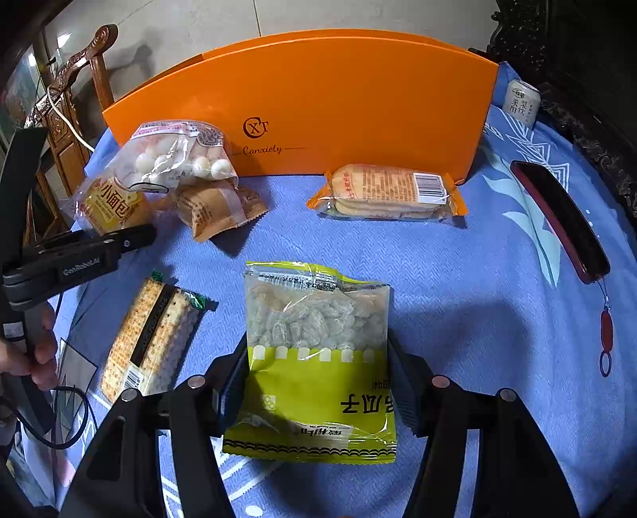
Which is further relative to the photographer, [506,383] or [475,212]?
[475,212]

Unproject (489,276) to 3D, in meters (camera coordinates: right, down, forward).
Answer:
(0.112, 0.004, 0.134)

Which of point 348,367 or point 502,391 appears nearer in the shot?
point 502,391

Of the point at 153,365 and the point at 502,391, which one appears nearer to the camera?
the point at 502,391

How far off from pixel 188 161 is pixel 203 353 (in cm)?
11.7

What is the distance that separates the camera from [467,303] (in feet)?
0.419

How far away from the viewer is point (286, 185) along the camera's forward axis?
0.198 meters

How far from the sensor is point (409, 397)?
0.238 ft

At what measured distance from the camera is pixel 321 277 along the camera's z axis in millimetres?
123

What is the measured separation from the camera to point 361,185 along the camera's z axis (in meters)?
0.158

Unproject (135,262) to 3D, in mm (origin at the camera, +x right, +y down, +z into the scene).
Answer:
(-162, -7, 171)

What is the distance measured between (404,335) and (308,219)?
10.3cm

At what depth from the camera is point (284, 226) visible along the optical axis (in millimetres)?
173

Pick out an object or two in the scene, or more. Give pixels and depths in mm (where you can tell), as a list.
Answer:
- dark red case [561, 219]
- cracker pack [151, 339]: 116 mm
- orange box [319, 108]: 143 mm
- brown snack packet [215, 211]: 148 mm
- can [522, 100]
- orange-wrapped biscuit pack [386, 191]: 154 mm

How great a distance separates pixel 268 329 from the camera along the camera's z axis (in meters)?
0.105

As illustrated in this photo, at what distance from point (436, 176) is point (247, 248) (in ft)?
0.479

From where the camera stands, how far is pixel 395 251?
154 mm

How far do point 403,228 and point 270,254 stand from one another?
0.305ft
